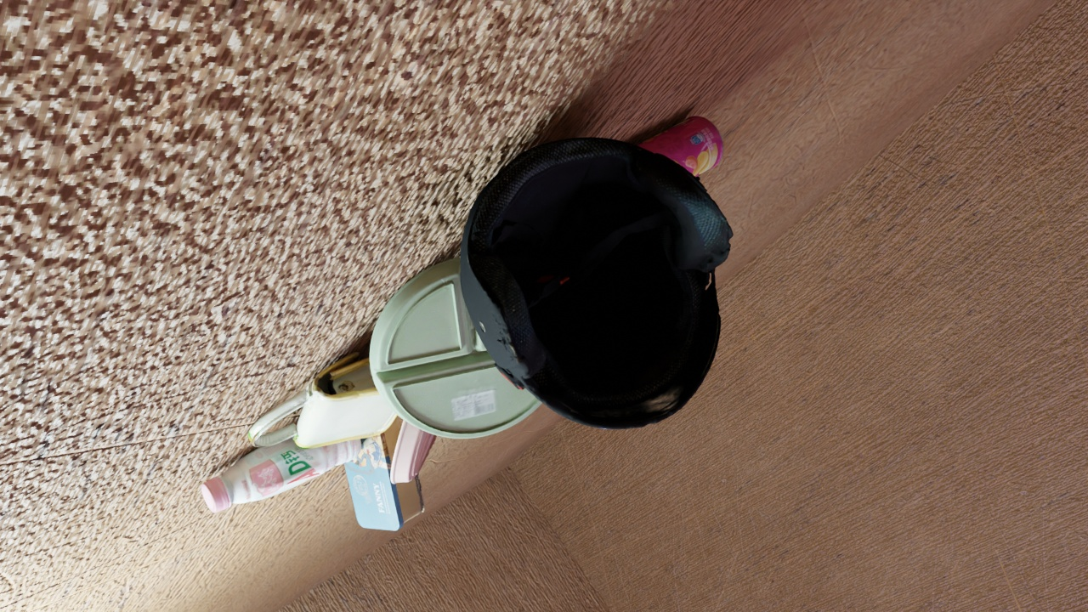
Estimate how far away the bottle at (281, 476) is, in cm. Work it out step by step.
Opposite edges: (205, 503), (359, 440)
Physical size ≈ 21.3 cm
Size in the image = √((359 − 205)² + (503 − 440)²) = 166 px
Focal length ≈ 780 px
Distance = focal length × physical size ÷ size in the image = 780 × 21.3 ÷ 166 = 100.1 cm
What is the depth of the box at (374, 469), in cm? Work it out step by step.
Opposite edges: (367, 438), (397, 530)
Physical size ≈ 13.7 cm
Size in the image = √((397 − 367)² + (530 − 438)²) = 97 px
Distance = focal length × physical size ÷ size in the image = 780 × 13.7 ÷ 97 = 110.2 cm
